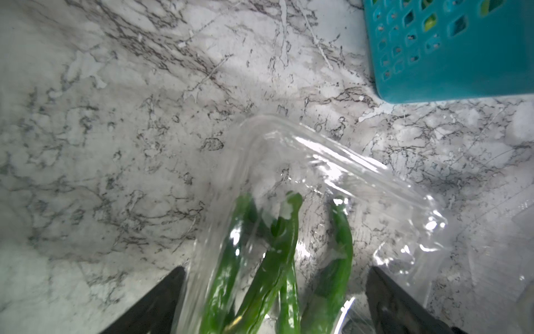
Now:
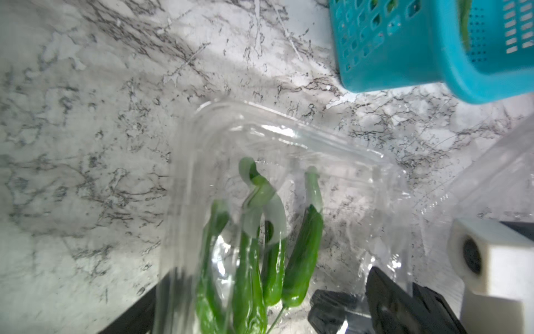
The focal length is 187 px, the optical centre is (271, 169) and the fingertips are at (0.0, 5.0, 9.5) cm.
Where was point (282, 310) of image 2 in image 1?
out of view
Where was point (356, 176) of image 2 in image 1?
[392, 207]
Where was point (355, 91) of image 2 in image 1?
[392, 101]
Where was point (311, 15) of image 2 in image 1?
[343, 19]
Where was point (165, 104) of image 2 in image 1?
[184, 121]
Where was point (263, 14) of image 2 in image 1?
[290, 20]
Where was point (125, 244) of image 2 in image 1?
[140, 270]
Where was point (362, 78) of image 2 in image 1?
[404, 88]
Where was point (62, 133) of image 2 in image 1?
[81, 154]
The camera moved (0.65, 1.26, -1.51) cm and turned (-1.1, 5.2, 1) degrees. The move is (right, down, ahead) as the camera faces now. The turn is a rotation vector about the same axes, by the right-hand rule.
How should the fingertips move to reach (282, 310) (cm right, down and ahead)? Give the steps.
In image 1: out of view, so can't triangulate
Depth by eye: about 16.4 cm
Right of the camera: about 1.0 cm
Down from the camera: about 11.6 cm
Offset = (right, down, depth) - fingertips = (1.0, 11.6, 16.4) - (0.0, 5.0, 9.5) = (1.0, 6.6, 6.9) cm
Between the fingers? no
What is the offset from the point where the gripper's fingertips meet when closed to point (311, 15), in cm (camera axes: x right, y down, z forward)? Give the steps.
In image 1: (343, 19)
Lens distortion: small
With the camera's turn undone = (343, 19) rotated by (1.1, -5.2, -1) degrees = (322, 17)
Shift in x = 322 - 311 = 11 px
Pixels from centre = 322 - 271 = 51 px
Depth = (focal length * move right - pixels from centre * move ahead) / shift = (187 * 0.65 - 51 * (-1.51)) / 11 = (121.55 - (-77.01)) / 11 = 198.56 / 11 = 18.1 cm
Right of the camera: about 3.8 cm
Down from the camera: about -14.0 cm
Offset = (right, down, depth) - fingertips = (3.8, -14.0, 18.1) - (0.0, 5.0, 9.5) = (3.8, -19.0, 8.6) cm
Between the fingers? no
